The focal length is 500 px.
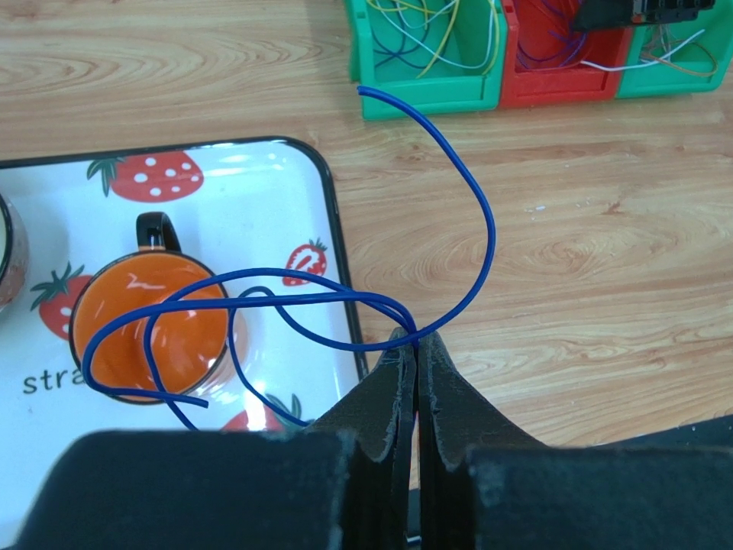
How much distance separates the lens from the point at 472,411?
84mm

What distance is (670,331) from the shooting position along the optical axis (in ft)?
1.380

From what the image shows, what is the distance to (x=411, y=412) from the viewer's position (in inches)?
3.64

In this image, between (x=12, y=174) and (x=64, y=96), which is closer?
(x=12, y=174)

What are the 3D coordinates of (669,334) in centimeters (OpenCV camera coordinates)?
(27.4, 5.4, 42.0)

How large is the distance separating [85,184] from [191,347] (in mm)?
153

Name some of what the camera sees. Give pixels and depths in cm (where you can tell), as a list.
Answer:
- loose blue cable (487, 218)
- orange mug (187, 347): 37.1 cm
- strawberry-print tray (268, 184): 41.5 cm

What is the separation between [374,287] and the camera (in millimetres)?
406

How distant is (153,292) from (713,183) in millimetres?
512

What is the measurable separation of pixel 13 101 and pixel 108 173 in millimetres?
98

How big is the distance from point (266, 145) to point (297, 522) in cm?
40.6

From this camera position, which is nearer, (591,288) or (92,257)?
(92,257)

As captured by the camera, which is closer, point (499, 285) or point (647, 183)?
point (499, 285)

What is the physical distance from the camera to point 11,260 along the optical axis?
12.74 inches

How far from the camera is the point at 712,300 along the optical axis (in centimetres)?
43.3

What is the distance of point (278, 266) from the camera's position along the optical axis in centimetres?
40.0

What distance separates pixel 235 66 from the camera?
443 mm

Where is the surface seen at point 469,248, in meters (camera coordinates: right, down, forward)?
(0.089, -0.023, 0.423)
